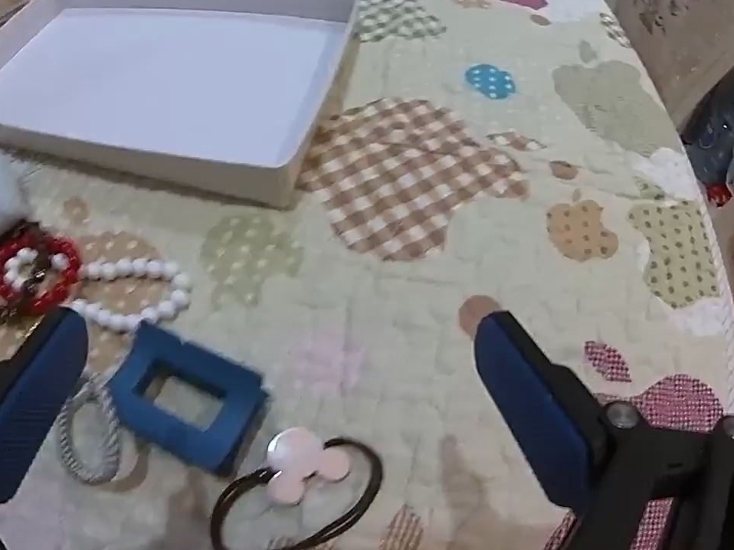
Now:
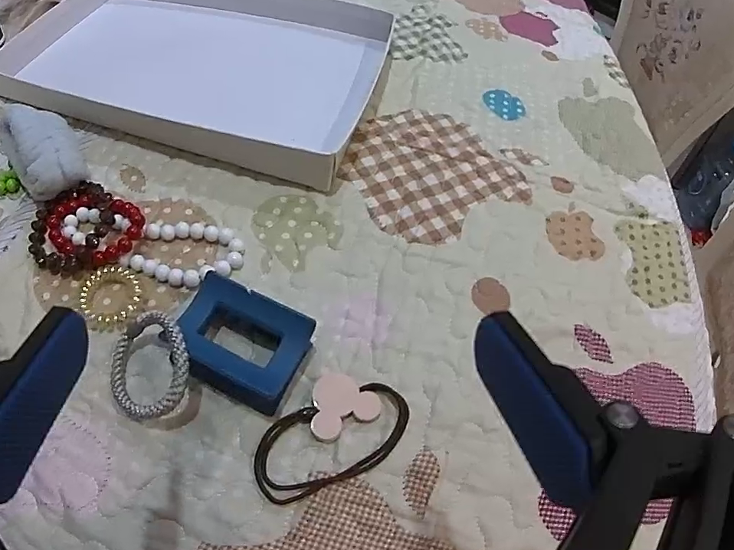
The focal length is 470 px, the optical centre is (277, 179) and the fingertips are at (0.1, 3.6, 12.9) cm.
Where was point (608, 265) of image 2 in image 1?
[623, 262]
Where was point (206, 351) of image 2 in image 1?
[142, 414]
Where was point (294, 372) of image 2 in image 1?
[245, 431]
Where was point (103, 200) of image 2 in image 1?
[41, 240]
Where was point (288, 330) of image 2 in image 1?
[231, 385]
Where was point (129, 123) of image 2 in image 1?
[68, 150]
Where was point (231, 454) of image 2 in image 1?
[185, 519]
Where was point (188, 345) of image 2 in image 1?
[120, 409]
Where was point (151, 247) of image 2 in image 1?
[93, 288]
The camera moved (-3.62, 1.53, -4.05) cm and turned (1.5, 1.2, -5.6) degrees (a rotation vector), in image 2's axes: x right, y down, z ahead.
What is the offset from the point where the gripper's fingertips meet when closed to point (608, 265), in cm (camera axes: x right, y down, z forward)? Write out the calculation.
Match in image 1: (623, 262)
Lens distortion: too large to triangulate
Estimated depth ≈ 26.2 cm
Right of the camera ≈ 23.0 cm
Down from the camera ≈ 6.0 cm
Offset = (right, down, depth) − fingertips = (23.0, 6.0, 26.2) − (0.1, 3.6, 12.9) = (22.9, 2.4, 13.3) cm
Between the fingers? no
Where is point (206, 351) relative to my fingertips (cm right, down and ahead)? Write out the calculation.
Match in image 1: (142, 414)
Lens distortion: too large to triangulate
Estimated depth ≈ 20.8 cm
Right of the camera ≈ -3.3 cm
Down from the camera ≈ 8.1 cm
Offset = (right, down, depth) − fingertips = (-3.3, 8.1, 20.8) − (0.1, 3.6, 12.9) = (-3.4, 4.5, 7.9) cm
Between the fingers? no
